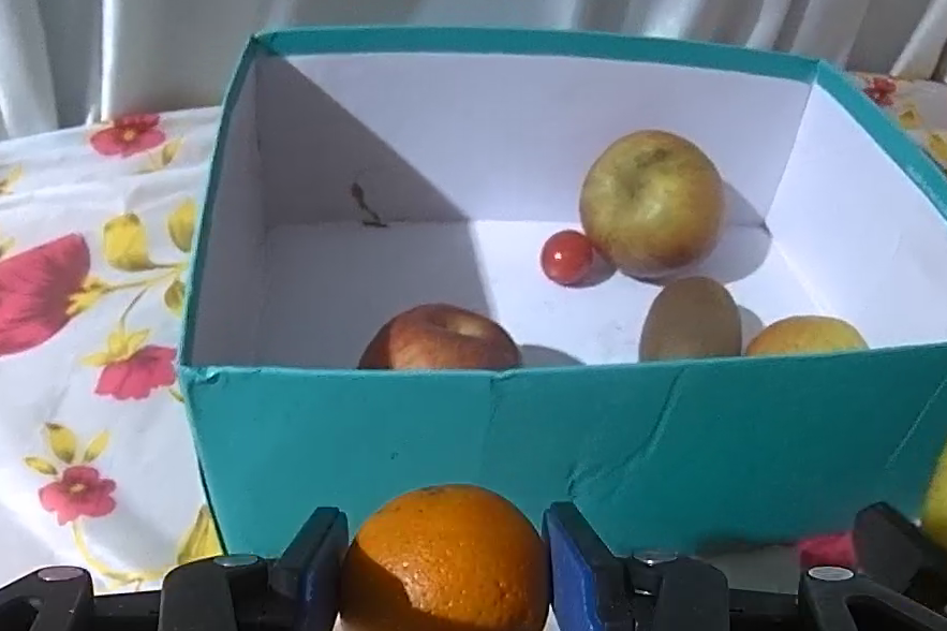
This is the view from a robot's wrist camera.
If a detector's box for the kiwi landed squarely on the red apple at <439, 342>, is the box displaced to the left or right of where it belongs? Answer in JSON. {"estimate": "left"}
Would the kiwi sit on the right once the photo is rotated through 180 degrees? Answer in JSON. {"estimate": "no"}
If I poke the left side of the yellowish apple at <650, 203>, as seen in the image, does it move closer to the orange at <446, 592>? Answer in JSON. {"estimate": "no"}
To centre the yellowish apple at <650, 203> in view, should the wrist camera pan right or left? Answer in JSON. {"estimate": "right"}
